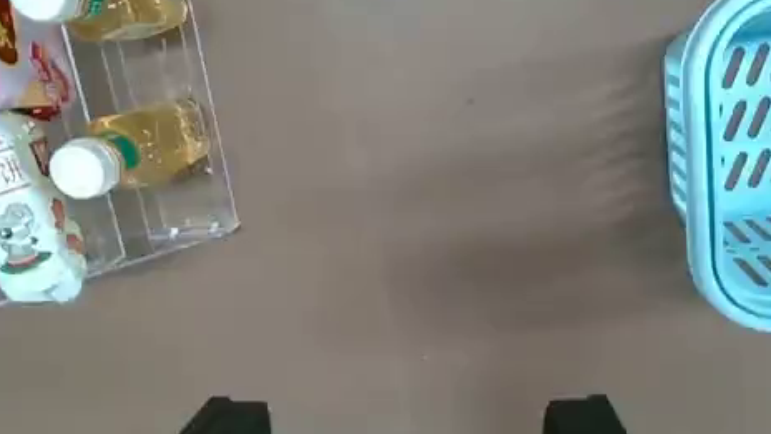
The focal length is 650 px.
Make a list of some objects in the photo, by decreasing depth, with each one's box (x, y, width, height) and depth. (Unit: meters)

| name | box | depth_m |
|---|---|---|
| yellow juice bottle | [50, 98, 159, 102] | 0.497 |
| round white object | [50, 138, 71, 62] | 0.440 |

